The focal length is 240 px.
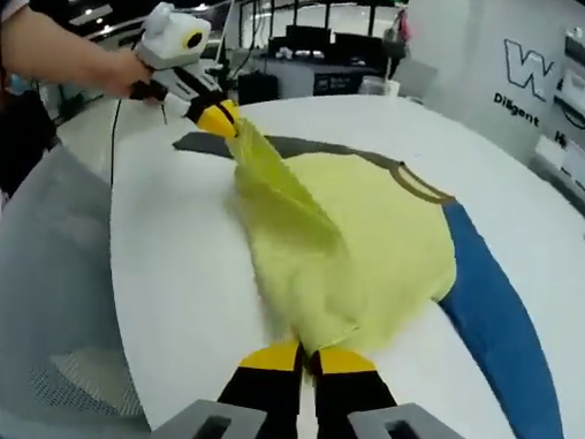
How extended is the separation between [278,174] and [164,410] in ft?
0.850

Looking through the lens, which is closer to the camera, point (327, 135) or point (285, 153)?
point (285, 153)

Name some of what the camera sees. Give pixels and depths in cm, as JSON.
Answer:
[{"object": "bench", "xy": [179, 255], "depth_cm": 25.9}, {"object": "shirt", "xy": [502, 325], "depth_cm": 18.8}]

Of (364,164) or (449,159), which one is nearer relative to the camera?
(364,164)

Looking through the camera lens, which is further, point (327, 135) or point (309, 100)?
point (309, 100)

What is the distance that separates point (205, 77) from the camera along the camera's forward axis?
27.4cm

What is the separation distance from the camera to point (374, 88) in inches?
77.22

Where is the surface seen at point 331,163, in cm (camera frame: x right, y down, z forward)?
(6.2, -9.2, 38.6)

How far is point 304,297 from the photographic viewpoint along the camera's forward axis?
0.204 metres

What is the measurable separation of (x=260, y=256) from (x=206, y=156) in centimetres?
27.9

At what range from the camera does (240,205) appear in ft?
1.043

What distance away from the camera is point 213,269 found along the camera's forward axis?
0.814 feet

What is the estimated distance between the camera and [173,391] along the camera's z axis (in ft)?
0.491

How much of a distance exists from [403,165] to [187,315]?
435mm

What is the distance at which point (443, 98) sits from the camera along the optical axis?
1.903 meters

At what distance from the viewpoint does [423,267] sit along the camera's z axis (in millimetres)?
247

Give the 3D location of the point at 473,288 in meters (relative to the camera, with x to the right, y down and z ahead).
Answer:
(0.219, 0.081, 0.227)

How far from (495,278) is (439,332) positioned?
13.9cm
